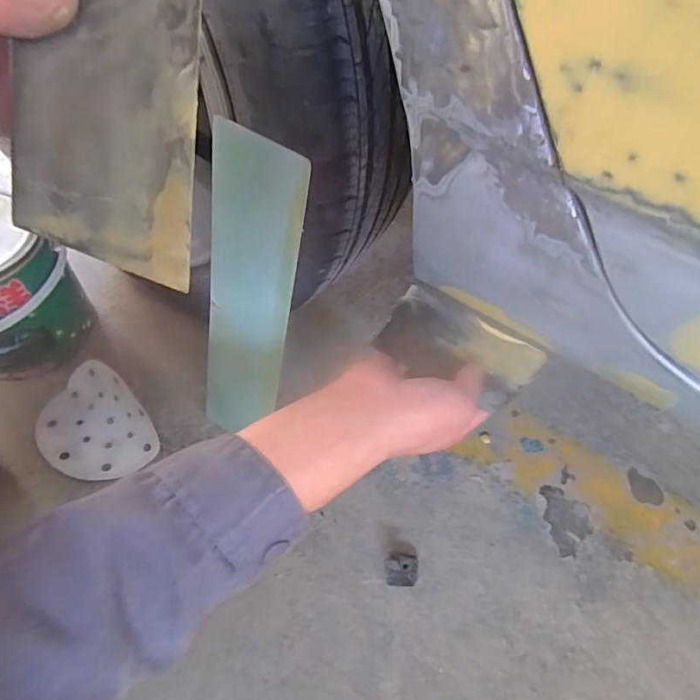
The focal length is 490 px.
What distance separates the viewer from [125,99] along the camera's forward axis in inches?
7.82

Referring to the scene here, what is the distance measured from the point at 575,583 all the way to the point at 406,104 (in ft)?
1.615

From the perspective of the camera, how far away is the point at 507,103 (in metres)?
0.236

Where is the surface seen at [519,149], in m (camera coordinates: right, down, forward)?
(0.088, -0.103, 0.250)

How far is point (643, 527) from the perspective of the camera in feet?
1.742

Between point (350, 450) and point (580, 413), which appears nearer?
point (350, 450)

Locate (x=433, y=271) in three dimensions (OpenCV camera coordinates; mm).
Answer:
(66, -60, 373)

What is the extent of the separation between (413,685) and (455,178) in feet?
1.458

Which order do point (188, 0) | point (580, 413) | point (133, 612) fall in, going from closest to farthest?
1. point (188, 0)
2. point (133, 612)
3. point (580, 413)

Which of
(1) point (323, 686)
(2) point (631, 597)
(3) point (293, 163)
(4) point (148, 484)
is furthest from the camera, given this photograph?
(2) point (631, 597)

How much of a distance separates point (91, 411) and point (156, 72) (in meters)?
0.493

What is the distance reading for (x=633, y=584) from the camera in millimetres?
496

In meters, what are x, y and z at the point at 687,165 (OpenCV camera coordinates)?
(0.143, -0.078, 0.200)

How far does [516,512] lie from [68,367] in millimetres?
575

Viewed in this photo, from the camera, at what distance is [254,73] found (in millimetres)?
329

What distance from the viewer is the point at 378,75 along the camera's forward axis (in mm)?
352

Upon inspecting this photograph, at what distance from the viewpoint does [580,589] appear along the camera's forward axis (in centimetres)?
49.3

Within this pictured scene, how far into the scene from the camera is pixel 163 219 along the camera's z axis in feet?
0.666

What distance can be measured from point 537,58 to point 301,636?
49.3 cm

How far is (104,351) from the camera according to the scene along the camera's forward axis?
65.8 centimetres

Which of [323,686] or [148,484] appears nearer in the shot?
[148,484]

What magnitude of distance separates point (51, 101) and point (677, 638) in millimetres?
654

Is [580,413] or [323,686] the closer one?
[323,686]
